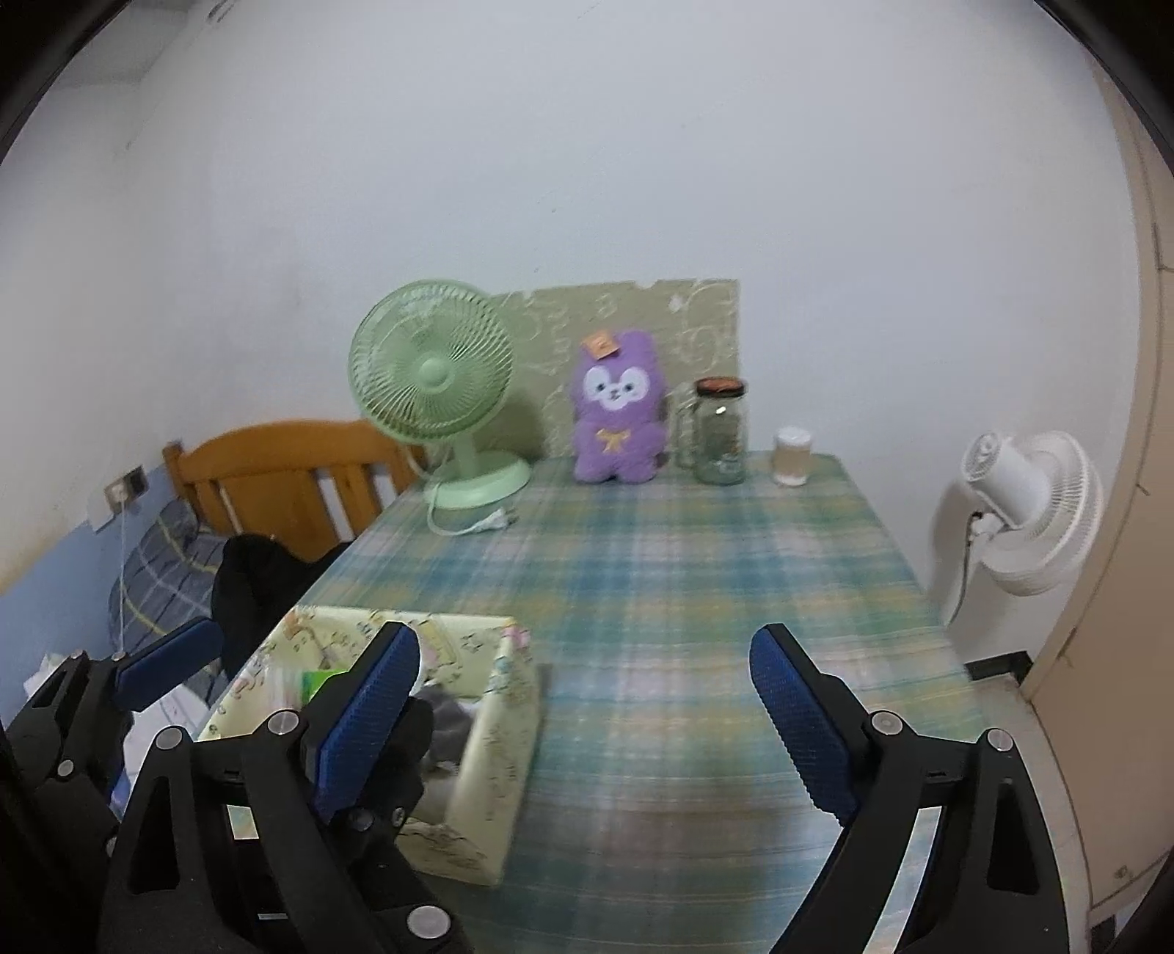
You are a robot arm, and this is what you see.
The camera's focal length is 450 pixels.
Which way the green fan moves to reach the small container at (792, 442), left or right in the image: right.
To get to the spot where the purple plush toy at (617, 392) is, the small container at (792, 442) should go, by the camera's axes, 24.0cm left, 7.1cm up and 4.7cm forward.
